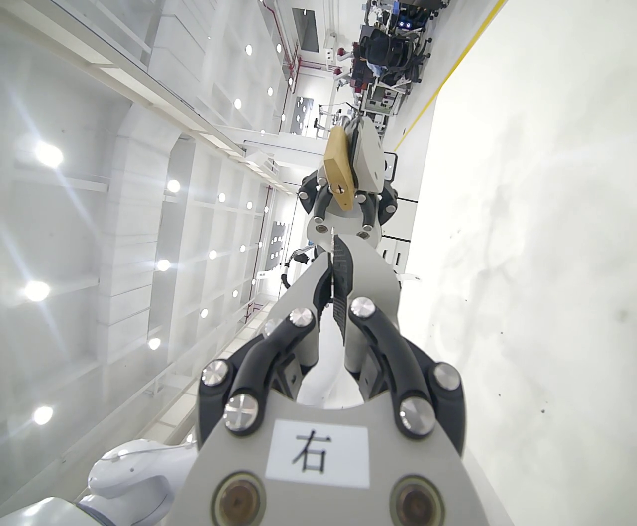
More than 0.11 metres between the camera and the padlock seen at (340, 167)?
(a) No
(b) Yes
b

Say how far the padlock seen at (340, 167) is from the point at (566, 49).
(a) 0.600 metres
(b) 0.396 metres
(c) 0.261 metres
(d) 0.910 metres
c

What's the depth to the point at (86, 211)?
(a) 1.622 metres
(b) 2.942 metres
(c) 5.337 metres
b

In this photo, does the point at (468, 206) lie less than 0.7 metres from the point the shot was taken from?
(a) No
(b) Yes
b

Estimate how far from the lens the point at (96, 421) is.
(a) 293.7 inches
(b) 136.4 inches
b

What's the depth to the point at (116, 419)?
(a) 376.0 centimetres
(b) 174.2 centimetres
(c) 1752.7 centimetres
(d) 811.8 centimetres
a

